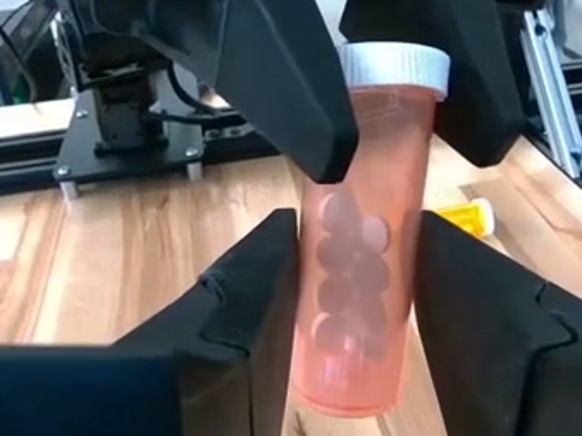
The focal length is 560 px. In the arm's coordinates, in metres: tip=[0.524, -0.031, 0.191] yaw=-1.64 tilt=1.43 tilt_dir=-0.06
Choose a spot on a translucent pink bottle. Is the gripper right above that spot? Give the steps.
Translucent pink bottle: pixel (350, 278)
Spot straight below the gripper: (363, 238)
Gap right in the image ≈ -0.003 m
Gap up in the image ≈ -0.014 m
Image right, in the arm's axes = (cos(yaw), sin(yaw)) = (cos(-1.64), sin(-1.64)) = (-0.069, -0.998)
Image up, in the arm's axes = (-sin(yaw), cos(yaw)) = (0.998, -0.069)
Move = gap right × image right + gap up × image up = -0.003 × (-0.069, -0.998) + (-0.014) × (0.998, -0.069) = (-0.014, 0.004) m
Target = tip + move = (0.524, -0.031) + (-0.014, 0.004) = (0.510, -0.027) m
Distance to move = √((-0.014)² + 0.004²) = 0.015 m
Lined up (within 0.02 m)? 0.015 < 0.02, so yes
